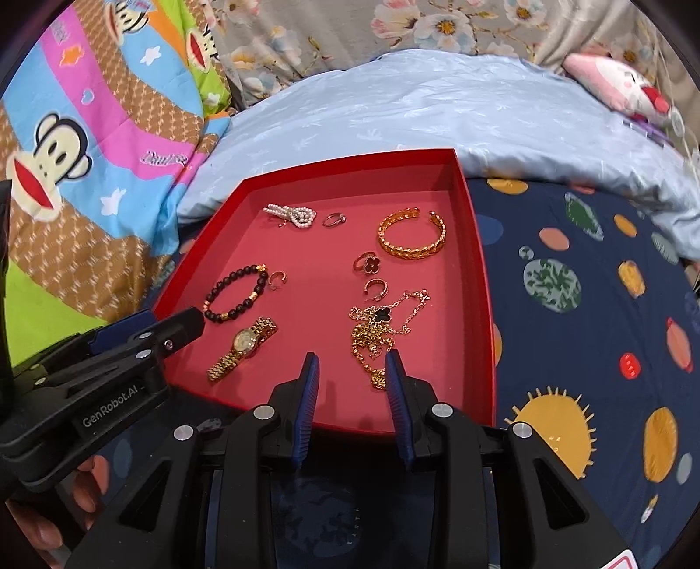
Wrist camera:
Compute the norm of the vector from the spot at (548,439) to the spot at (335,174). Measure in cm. 29.0
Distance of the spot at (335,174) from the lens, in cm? 26.5
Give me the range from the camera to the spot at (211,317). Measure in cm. 21.9
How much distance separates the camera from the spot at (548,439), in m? 0.104
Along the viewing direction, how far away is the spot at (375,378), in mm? 157
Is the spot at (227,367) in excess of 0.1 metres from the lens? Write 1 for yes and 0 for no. 1
